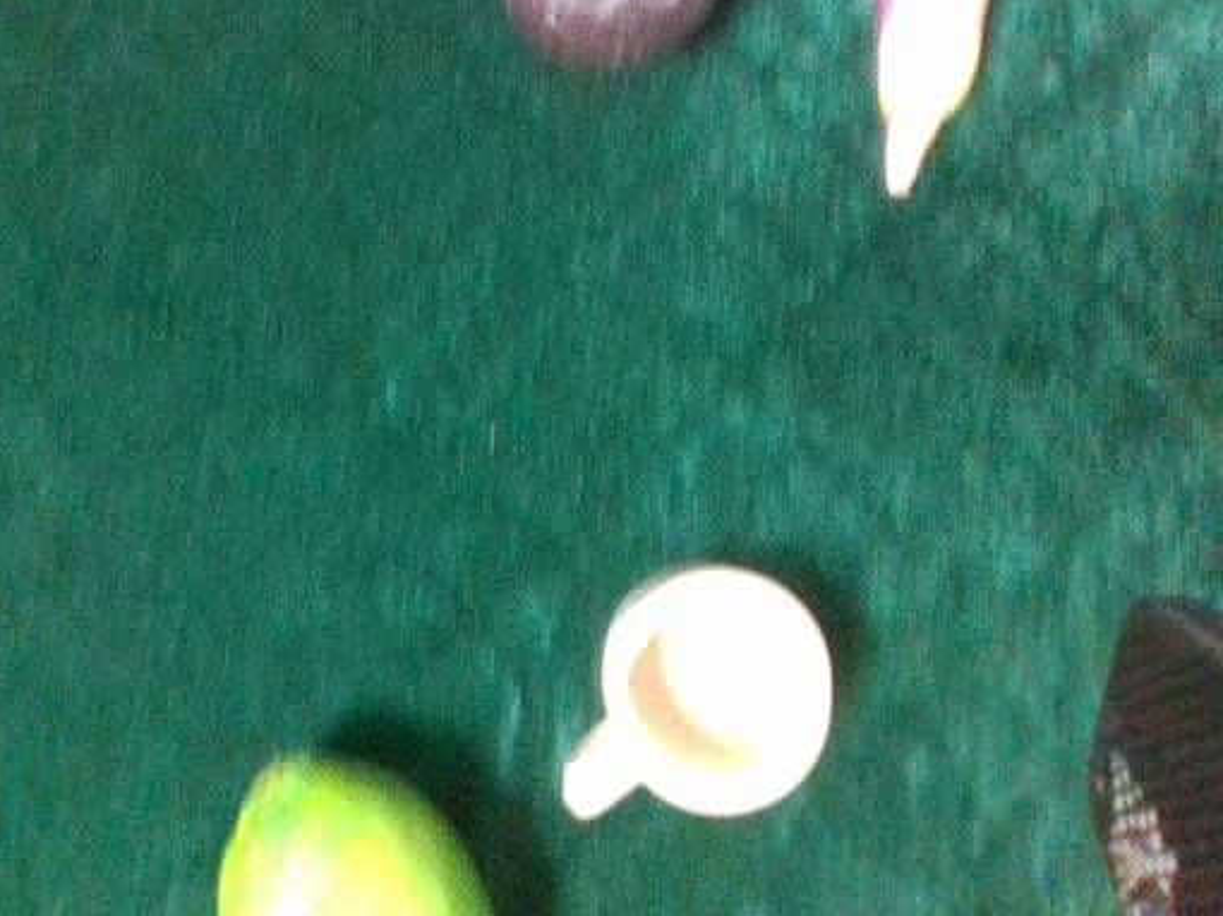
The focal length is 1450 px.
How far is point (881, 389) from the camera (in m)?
0.41
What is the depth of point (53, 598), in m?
0.40
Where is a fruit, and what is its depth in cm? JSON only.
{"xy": [336, 838], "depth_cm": 34.9}
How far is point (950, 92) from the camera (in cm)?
40.2
